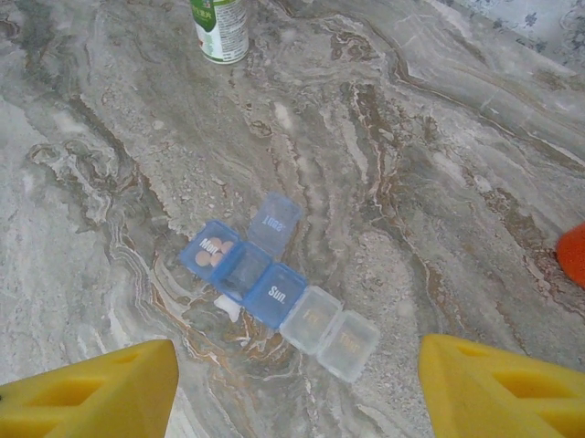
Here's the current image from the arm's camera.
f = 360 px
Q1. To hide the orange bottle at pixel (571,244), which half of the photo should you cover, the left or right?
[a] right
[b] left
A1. a

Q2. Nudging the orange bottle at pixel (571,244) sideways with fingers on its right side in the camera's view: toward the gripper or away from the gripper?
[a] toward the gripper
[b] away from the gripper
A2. a

